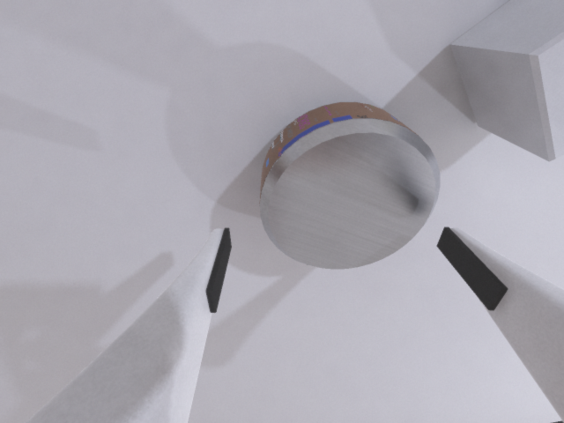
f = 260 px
Seen from the camera, of the surface at (232,379) and the can at (346,186) the further one is the surface at (232,379).
The estimated depth of the surface at (129,68) from the camera is 0.12m.
The image puts the surface at (511,374) at a depth of 0.32m.
The camera's distance to the surface at (15,40) comes out to 0.11m.
By my estimate, the surface at (352,48) is 0.11m from the camera.
